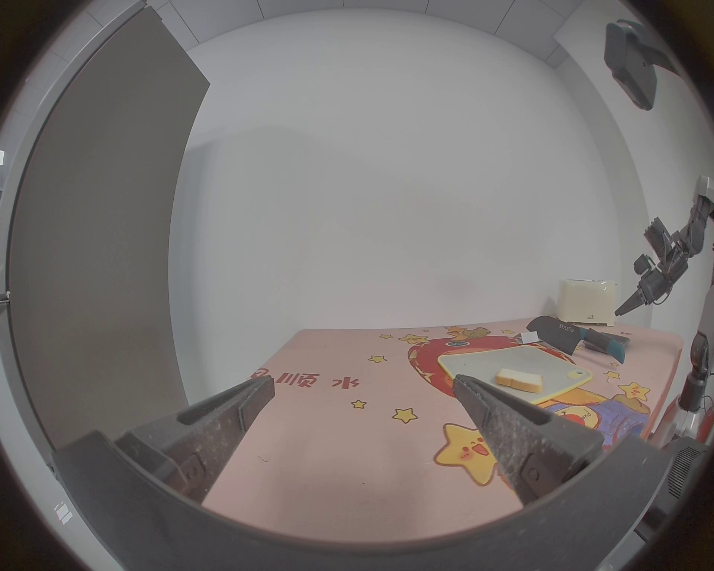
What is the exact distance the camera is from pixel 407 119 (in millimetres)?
601

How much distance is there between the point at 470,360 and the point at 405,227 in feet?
1.460

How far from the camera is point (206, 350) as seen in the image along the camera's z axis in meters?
0.622

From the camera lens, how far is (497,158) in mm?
609

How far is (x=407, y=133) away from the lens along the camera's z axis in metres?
0.605

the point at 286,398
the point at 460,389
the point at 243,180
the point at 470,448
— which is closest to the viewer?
the point at 460,389

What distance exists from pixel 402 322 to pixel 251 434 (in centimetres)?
53.4

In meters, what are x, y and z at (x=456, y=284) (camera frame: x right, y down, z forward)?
(0.346, 0.001, 0.624)

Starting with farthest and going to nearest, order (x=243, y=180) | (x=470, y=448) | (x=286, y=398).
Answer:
(x=243, y=180) → (x=286, y=398) → (x=470, y=448)

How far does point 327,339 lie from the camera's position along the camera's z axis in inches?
20.28

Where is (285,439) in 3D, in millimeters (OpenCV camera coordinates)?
(-75, 167, 166)

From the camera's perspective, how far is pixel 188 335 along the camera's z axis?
2.035ft

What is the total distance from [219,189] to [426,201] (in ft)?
2.524

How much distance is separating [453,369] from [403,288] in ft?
1.122

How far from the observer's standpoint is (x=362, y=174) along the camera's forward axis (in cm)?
61.2

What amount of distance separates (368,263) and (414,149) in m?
0.459

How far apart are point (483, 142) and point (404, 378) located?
92.2 cm

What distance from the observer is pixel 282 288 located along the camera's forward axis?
619 mm

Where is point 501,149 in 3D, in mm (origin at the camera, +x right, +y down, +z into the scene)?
(622, -574, 606)

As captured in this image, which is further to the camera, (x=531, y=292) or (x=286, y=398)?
(x=531, y=292)

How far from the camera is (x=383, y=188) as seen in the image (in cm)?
61.5

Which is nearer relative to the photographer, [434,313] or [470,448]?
[470,448]
